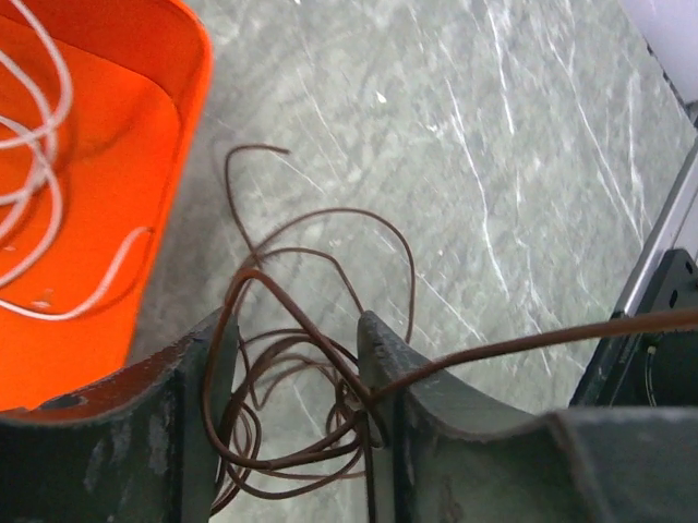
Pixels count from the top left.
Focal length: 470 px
depth reading for point (203,231) = 194 millimetres
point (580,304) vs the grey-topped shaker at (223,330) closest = No grey-topped shaker in this image
the orange tray at (170,65) to point (562,399) straight line = 277 millimetres
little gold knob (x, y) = Not found
point (599,191) depth estimate = 340 millimetres
